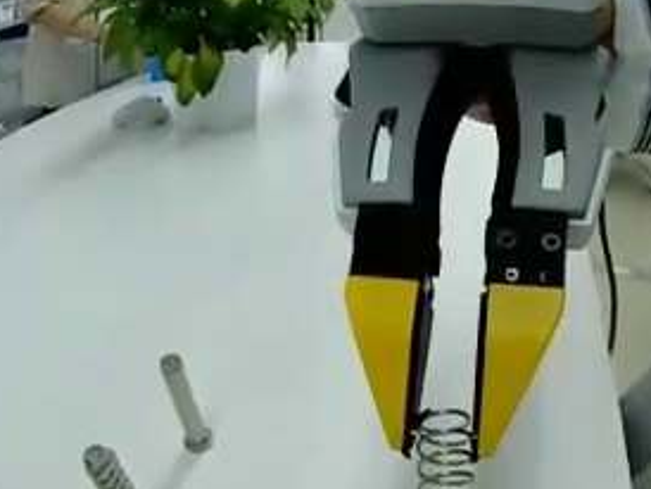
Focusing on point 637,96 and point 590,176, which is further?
point 637,96

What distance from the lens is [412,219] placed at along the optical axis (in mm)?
138

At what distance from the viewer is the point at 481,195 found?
0.522 meters

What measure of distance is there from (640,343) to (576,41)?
1.708 m

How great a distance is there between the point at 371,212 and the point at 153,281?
307 mm

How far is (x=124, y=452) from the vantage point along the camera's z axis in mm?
250

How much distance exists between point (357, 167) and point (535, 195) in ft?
0.172

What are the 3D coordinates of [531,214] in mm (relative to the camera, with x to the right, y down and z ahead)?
(55, -9, 128)

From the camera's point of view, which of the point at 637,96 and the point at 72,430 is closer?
the point at 637,96

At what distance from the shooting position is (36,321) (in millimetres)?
368

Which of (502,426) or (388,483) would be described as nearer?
(502,426)

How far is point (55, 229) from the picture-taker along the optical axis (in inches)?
20.53

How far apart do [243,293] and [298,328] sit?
64 mm

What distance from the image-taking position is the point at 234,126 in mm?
796

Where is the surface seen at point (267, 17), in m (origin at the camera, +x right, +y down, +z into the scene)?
(-0.103, -0.335, 0.694)

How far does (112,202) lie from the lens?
1.846ft

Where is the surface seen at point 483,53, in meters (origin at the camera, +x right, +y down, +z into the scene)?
(0.048, -0.065, 0.154)

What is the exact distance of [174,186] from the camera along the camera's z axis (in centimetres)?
58.9

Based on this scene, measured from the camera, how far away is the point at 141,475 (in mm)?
237

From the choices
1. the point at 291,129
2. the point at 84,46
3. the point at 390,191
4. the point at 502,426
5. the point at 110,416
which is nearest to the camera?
the point at 502,426

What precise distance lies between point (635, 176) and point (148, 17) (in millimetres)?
3198

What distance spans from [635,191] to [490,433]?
10.310 ft

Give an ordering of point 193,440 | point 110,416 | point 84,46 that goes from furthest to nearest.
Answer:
point 84,46
point 110,416
point 193,440
